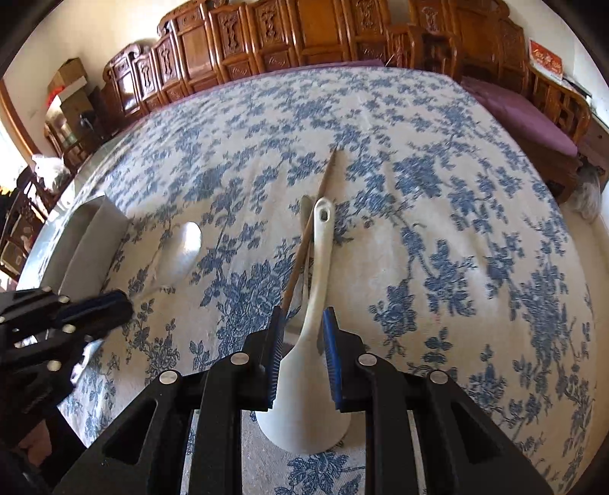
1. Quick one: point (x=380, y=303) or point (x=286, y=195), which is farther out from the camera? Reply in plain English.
Between point (x=286, y=195) and point (x=380, y=303), the greater distance from the camera belongs to point (x=286, y=195).
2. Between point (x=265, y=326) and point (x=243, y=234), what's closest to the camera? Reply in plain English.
Checking point (x=265, y=326) against point (x=243, y=234), the one with less depth is point (x=265, y=326).
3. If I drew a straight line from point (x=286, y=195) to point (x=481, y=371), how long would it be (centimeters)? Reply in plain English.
The Euclidean distance from point (x=286, y=195) to point (x=481, y=371) measures 21.1cm.
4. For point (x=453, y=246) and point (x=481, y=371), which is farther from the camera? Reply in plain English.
Between point (x=453, y=246) and point (x=481, y=371), the object deeper in the scene is point (x=453, y=246).
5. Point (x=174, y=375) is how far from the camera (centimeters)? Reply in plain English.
Along the camera's viewing axis, point (x=174, y=375) is 6.6cm out.
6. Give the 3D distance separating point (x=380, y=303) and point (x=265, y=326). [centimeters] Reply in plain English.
The real-world distance between point (x=380, y=303) and point (x=265, y=326) is approximately 7.6cm.
